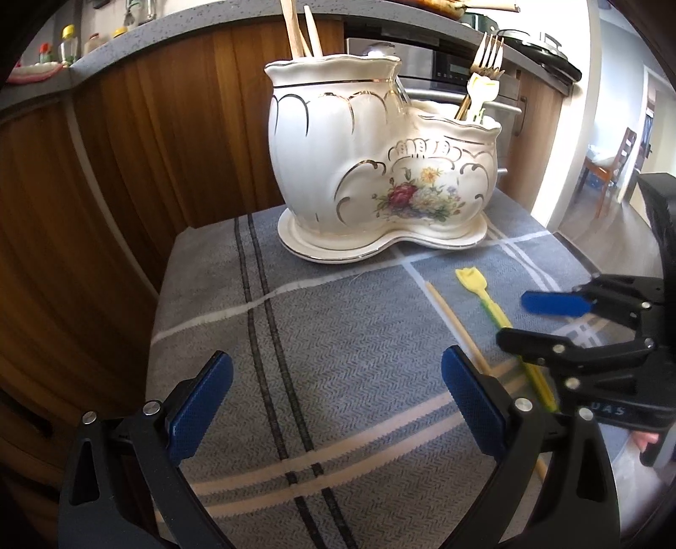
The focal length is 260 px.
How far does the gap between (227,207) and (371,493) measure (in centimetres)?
47.2

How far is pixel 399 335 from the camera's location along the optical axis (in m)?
0.163

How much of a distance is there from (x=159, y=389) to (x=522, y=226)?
15.03 inches

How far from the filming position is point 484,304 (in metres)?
0.174

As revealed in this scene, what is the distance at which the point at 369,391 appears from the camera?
0.453 ft

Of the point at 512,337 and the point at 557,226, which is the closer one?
the point at 512,337

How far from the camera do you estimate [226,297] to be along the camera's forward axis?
0.613ft

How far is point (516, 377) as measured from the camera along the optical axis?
0.437ft

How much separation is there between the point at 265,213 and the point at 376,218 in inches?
5.35

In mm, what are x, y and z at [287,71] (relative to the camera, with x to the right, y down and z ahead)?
(-27, -110, 104)

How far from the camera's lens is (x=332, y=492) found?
9.8cm

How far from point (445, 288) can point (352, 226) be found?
86 millimetres

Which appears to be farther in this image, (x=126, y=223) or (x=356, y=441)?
(x=126, y=223)

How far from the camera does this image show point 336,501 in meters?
0.094

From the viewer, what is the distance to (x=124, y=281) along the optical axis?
0.351 meters

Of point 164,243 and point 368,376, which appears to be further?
point 164,243

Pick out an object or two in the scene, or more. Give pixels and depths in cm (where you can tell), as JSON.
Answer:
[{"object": "wooden chopstick", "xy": [460, 329], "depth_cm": 16.3}, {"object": "white two-pot ceramic utensil holder", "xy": [380, 168], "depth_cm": 13.9}, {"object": "grey striped cloth", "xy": [317, 338], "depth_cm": 16.4}, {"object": "chair", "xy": [612, 168]}, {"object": "yellow plastic fork", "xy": [494, 312], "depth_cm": 16.5}]

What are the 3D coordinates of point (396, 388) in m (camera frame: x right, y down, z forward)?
(0.034, 0.063, 0.138)
